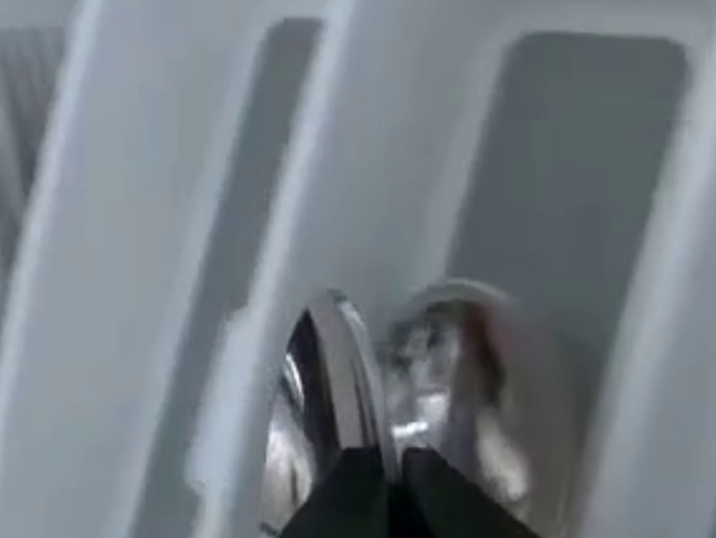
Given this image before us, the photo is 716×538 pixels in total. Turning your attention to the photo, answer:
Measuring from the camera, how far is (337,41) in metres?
0.137

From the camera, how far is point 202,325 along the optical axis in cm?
18.6

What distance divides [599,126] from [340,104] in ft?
0.154

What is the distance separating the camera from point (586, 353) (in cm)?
14.3

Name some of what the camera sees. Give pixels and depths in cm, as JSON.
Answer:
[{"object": "polished spoon bowl", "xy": [433, 393], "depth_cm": 12.8}]

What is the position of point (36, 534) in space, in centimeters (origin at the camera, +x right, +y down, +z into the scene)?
(-6.9, 5.7, 16.6)

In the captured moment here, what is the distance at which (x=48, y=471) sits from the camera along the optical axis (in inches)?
6.57

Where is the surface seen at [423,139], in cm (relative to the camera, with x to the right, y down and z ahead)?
(1.2, -2.4, 15.5)

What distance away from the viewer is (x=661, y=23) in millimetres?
146

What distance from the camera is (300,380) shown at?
12.1 cm

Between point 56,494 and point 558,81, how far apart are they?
0.132m

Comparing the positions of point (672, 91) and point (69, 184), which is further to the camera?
point (69, 184)

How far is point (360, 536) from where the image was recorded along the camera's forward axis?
75 mm

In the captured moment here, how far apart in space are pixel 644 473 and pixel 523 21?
8.8 cm

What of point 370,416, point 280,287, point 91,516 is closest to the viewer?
point 370,416

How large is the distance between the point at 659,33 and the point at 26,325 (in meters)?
0.131

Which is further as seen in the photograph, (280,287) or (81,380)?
(81,380)

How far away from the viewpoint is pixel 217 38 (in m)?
0.182
